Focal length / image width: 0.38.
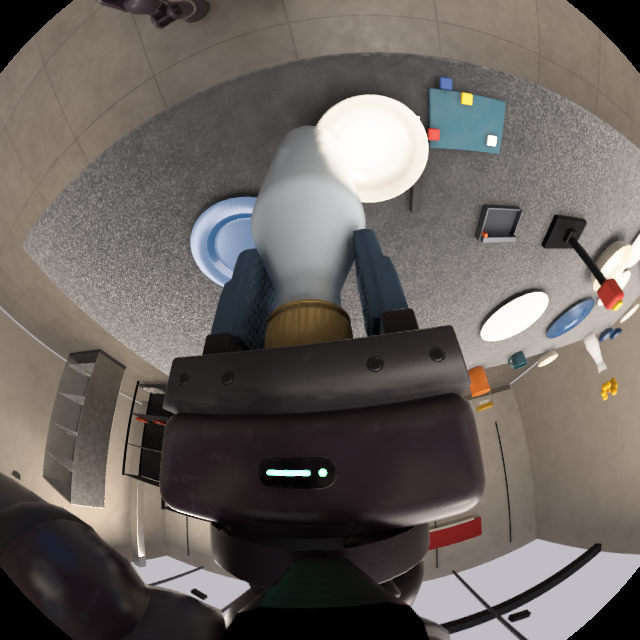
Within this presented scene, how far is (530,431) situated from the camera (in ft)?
12.07

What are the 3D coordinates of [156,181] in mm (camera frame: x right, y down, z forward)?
(-276, -234, 299)

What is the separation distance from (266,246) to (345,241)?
38 millimetres

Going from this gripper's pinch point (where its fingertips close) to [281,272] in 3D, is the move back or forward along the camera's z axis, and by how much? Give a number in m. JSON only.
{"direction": "back", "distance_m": 0.026}

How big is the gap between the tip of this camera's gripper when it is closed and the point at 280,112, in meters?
0.28

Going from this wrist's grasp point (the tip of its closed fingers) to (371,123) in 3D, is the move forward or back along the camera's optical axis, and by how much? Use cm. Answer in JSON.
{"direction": "forward", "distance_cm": 12.8}

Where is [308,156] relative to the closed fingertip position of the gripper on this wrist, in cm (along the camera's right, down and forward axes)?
(-0.2, -7.5, 0.2)

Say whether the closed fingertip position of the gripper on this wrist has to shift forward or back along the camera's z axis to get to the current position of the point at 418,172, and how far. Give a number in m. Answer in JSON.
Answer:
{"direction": "forward", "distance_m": 0.154}

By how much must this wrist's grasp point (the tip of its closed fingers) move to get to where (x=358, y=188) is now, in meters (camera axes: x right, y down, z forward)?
(0.063, -0.169, 0.199)

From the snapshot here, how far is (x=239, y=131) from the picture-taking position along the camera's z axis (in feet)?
0.86

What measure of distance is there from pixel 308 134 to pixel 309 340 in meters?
0.20

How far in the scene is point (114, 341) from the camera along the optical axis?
2198 millimetres

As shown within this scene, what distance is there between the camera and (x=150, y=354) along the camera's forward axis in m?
0.80

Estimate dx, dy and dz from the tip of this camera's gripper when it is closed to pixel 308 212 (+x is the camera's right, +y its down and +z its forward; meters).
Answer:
(0.000, -0.020, -0.024)

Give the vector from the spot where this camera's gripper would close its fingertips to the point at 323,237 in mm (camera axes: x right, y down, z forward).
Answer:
(6, -7, -26)

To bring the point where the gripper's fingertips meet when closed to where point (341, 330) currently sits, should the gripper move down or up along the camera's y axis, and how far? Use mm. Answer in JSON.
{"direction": "down", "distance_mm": 33}

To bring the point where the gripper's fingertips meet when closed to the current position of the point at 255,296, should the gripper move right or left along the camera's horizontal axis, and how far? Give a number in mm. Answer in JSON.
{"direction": "left", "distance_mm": 24}

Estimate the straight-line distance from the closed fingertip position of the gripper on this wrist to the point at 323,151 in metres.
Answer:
0.09

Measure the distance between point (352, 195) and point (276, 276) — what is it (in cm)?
6.1

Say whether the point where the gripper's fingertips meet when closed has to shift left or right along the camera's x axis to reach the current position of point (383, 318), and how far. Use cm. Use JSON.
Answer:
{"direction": "right", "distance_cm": 2.6}
